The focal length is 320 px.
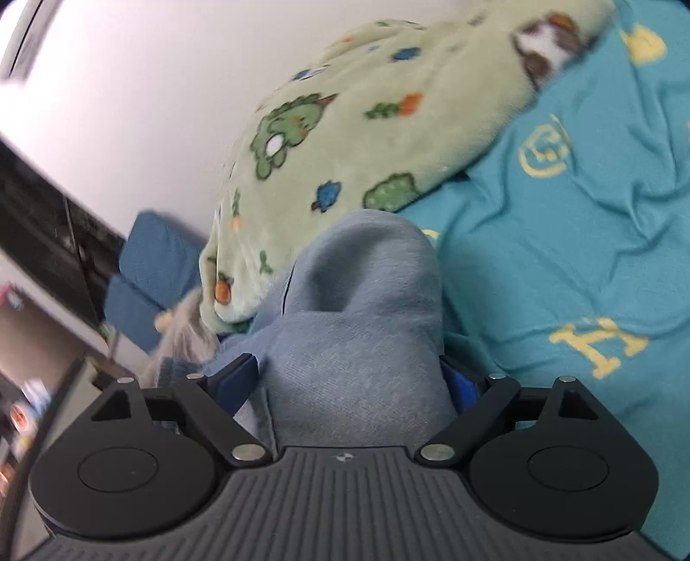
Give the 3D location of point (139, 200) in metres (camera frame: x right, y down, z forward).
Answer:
(-0.834, -0.324, 1.071)

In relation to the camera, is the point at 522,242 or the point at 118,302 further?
the point at 118,302

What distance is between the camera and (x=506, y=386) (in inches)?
3.33

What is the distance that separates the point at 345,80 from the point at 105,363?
2.077 m

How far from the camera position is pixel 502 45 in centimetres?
25.4

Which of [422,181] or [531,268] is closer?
[531,268]

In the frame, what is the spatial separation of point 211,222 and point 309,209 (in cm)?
83.5

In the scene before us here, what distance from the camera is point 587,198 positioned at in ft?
0.561

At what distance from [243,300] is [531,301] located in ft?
1.633

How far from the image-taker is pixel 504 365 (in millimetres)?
160

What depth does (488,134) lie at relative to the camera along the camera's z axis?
0.944ft

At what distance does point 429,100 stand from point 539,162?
0.573ft

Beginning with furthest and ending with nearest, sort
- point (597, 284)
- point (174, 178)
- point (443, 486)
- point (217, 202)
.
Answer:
point (174, 178) → point (217, 202) → point (597, 284) → point (443, 486)

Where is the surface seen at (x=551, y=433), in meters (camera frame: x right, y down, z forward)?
(0.046, 0.034, 0.056)

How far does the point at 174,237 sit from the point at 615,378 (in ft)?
4.179

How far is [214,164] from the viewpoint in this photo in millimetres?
1022

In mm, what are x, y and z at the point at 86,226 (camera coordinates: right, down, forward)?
(-1322, -277, 1219)

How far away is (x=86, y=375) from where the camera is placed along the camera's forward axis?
1.944 ft

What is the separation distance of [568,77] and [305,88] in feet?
1.527

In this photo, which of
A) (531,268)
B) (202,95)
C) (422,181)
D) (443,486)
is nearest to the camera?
(443,486)

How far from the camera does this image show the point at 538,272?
18.7 centimetres

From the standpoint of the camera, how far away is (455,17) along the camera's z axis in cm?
43.0

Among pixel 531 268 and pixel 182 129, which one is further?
pixel 182 129
